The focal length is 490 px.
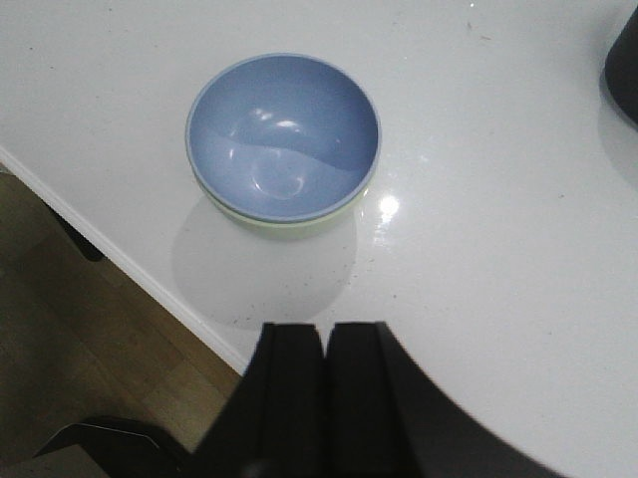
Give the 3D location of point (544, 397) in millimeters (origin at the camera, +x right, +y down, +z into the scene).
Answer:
(152, 113, 328)

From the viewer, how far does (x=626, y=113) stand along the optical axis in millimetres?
450

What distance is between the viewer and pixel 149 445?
3.053 ft

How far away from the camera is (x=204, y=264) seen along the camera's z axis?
1.216 ft

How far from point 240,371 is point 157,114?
24.6 cm

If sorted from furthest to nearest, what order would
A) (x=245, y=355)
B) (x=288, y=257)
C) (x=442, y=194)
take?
(x=442, y=194) → (x=288, y=257) → (x=245, y=355)

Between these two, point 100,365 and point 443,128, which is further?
point 100,365

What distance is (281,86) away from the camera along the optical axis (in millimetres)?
380

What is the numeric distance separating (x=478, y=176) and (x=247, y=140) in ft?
0.641

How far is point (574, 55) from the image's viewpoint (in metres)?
0.492

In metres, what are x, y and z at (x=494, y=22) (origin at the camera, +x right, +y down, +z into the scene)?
(0.186, -0.213, 0.514)

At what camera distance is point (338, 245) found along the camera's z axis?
15.00 inches

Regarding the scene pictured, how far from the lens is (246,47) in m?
0.488

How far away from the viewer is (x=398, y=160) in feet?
1.386

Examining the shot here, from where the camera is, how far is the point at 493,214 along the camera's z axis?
1.305 ft

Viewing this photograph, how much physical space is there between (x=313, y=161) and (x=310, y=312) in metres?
0.121

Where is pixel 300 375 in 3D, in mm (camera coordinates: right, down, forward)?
(-3, 27, 91)

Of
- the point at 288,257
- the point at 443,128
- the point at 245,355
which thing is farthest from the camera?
the point at 443,128

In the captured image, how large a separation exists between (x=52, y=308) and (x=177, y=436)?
0.427 meters

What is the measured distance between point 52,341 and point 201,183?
97.7cm

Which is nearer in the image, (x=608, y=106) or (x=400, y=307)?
(x=400, y=307)

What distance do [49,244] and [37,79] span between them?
88.4 centimetres

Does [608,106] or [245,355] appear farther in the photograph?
[608,106]
